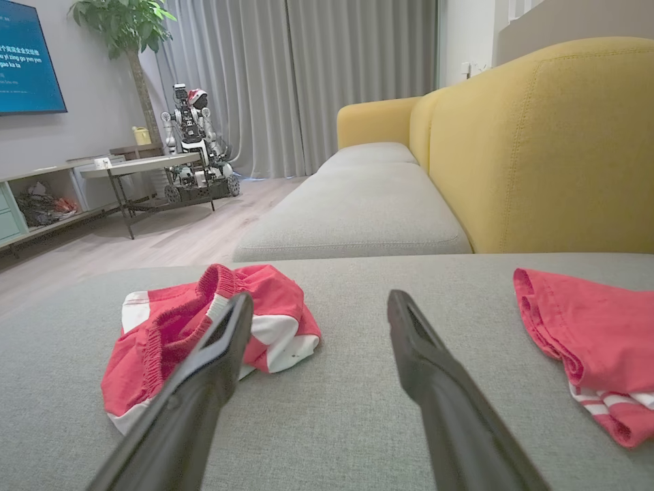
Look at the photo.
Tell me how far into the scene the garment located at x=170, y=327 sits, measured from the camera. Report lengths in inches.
Maybe 11.2 inches.

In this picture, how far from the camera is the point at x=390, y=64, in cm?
It's about 339.8 centimetres away.

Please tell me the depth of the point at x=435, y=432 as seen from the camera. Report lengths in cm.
It's about 7.4 centimetres away.

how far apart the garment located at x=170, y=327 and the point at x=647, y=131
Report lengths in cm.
I'd say 72.8 centimetres.

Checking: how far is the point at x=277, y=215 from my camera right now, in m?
0.938 metres, roughly.

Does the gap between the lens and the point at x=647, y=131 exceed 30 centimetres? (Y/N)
Y

